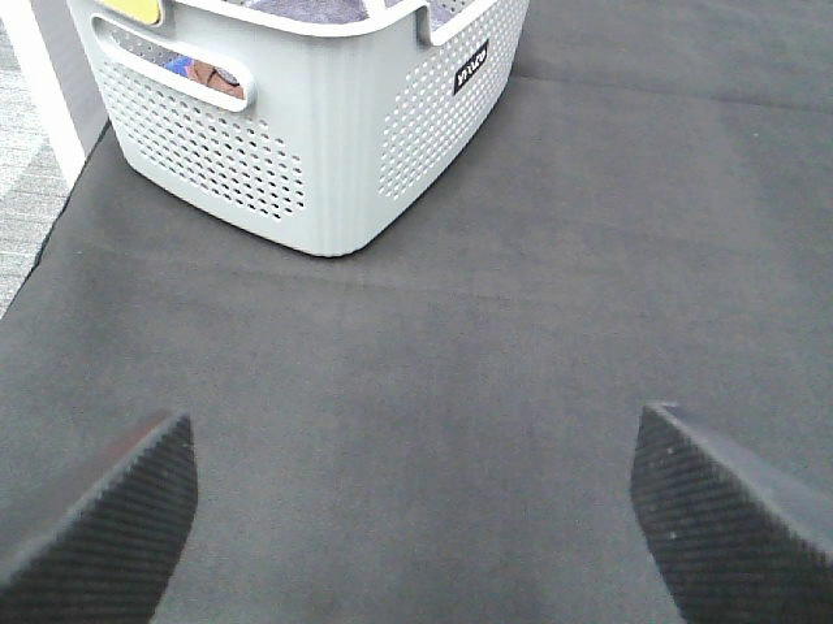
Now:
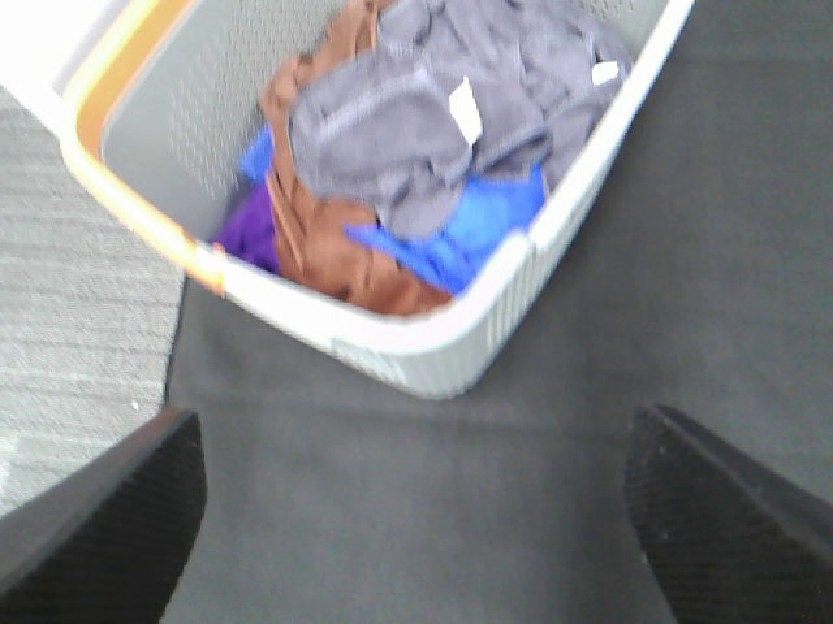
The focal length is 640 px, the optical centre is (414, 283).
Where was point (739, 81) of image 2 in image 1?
[577, 91]
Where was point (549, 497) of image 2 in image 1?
[429, 337]
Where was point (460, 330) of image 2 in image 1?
[371, 31]
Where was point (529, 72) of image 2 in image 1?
hidden
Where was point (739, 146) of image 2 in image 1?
[580, 126]
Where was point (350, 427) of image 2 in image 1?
[237, 280]
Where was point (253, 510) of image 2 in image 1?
[120, 341]
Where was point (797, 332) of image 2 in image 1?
[632, 236]
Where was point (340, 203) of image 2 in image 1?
hidden
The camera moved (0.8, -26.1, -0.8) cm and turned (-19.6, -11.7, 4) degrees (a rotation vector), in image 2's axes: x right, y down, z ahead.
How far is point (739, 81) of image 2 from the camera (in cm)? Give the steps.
Match in image 1: (577, 91)
Lens distortion: small
Without the rotation = (577, 91) rotated by (19.6, 11.7, -4) degrees = (750, -241)
Shift in y = -241 - 81 = -322 px
Pixels from centre = -241 - 283 = -524 px
Depth = (focal length * move down - pixels from centre * move ahead) / shift = (640 * (-26.1) - (-524) * (-0.8)) / (-322) = (-16704 - 419.2) / (-322) = -17123.2 / (-322) = 53.2 cm
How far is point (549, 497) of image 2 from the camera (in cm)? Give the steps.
Match in image 1: (429, 337)
Lens distortion: small
Without the rotation = (429, 337) rotated by (19.6, 11.7, -4) degrees = (562, 106)
Shift in y = 106 - 497 = -391 px
Pixels from centre = 106 - 283 = -177 px
Depth = (focal length * move down - pixels from centre * move ahead) / shift = (640 * (-26.1) - (-177) * (-0.8)) / (-391) = (-16704 - 141.6) / (-391) = -16845.6 / (-391) = 43.1 cm
